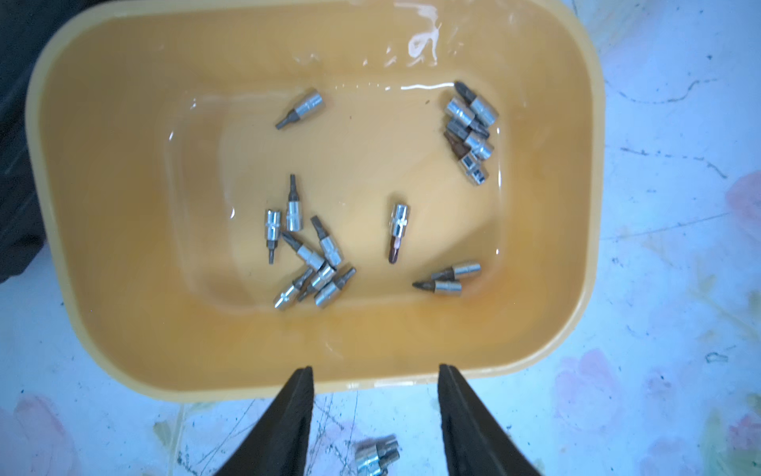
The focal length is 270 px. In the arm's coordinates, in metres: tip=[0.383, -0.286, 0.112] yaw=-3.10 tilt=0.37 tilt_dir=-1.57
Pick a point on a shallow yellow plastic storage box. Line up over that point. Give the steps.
Shallow yellow plastic storage box: at (165, 86)
Going straight down, the gripper lands at: (373, 295)
Offset right in the picture ≈ -0.113 m
Offset up in the picture ≈ 0.121 m
Picture right, in the arm's axes = (cos(yaw), sin(yaw)) = (cos(-3.10), sin(-3.10)) = (-0.999, -0.042)
Picture up, in the arm's axes = (-sin(yaw), cos(yaw)) = (0.042, -0.999)
Move = offset right × picture right + offset up × picture up = -0.113 × (-0.999, -0.042) + 0.121 × (0.042, -0.999) = (0.118, -0.116) m
Target = tip + move = (0.383, -0.286) + (0.118, -0.116) = (0.501, -0.402) m
Distance to move = √(0.118² + (-0.116)²) = 0.165 m
Already lined up (within 0.02 m)? 0.165 ≥ 0.02, so no
